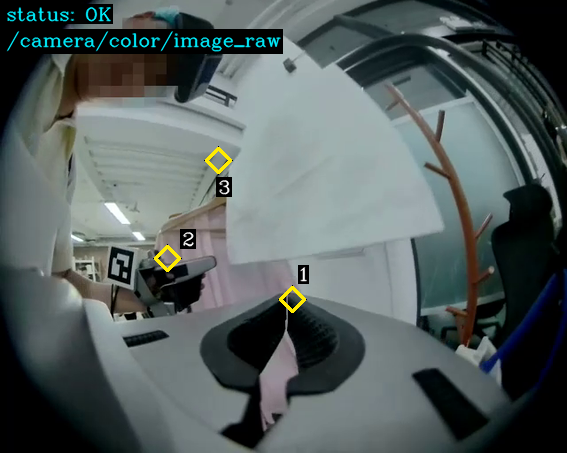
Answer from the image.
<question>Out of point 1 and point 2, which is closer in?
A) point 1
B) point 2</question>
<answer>A</answer>
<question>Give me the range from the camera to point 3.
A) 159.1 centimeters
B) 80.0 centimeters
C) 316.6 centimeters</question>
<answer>A</answer>
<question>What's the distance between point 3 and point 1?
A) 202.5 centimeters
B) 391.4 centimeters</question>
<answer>A</answer>
